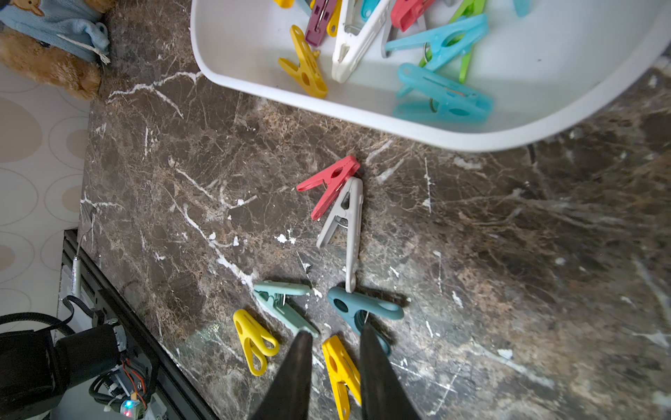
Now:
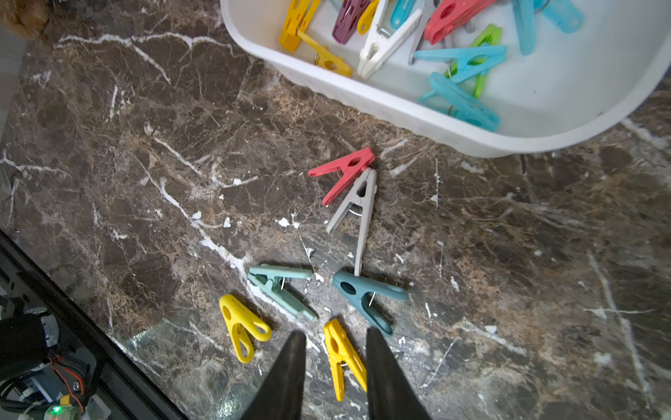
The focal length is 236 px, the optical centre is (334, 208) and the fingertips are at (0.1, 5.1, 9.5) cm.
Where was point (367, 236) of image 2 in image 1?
[358, 249]
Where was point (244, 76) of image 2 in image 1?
[238, 100]
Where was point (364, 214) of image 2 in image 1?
[350, 227]
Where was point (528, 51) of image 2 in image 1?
[524, 12]
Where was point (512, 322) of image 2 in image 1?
[531, 347]
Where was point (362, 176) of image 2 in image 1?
[345, 187]
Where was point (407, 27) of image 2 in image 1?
[376, 17]
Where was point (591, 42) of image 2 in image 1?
out of view
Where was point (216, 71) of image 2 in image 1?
[216, 100]
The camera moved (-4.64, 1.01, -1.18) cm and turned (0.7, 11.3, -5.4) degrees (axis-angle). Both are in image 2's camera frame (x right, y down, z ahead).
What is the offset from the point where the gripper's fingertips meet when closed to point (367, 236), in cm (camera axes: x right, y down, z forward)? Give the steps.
In image 1: (358, 249)
Lens distortion: small
Without the rotation = (358, 249) rotated by (-0.7, -11.3, 5.4) degrees = (307, 252)
Shift in x = 307 - 367 = -60 px
Pixels from centre = 307 - 334 = -27 px
Depth = (focal length · move right - pixels from centre · move ahead) / shift = (236 · (-4.64) - (-27) · (-1.18)) / (-60) = (-1095.04 - 31.86) / (-60) = -1126.9 / (-60) = 18.8 cm
Right of the camera ≈ 2.7 cm
Down from the camera ≈ 2.0 cm
Offset = (right, down, depth) - fingertips = (2.7, 2.0, 18.8) - (0.1, 5.1, 9.5) = (2.6, -3.1, 9.3) cm
Between the fingers? no
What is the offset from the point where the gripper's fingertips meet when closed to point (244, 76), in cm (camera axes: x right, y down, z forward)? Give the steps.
In image 1: (238, 100)
Lens distortion: small
Without the rotation = (238, 100) rotated by (-0.7, -11.3, 5.4) degrees = (191, 81)
Shift in x = 191 - 244 = -53 px
Pixels from centre = 191 - 334 = -143 px
Depth = (focal length · move right - pixels from centre · move ahead) / shift = (236 · (-4.64) - (-143) · (-1.18)) / (-53) = (-1095.04 - 168.74) / (-53) = -1263.78 / (-53) = 23.8 cm
Right of the camera ≈ -9.0 cm
Down from the camera ≈ -12.5 cm
Offset = (right, down, depth) - fingertips = (-9.0, -12.5, 23.8) - (0.1, 5.1, 9.5) = (-9.1, -17.6, 14.3) cm
Between the fingers? no
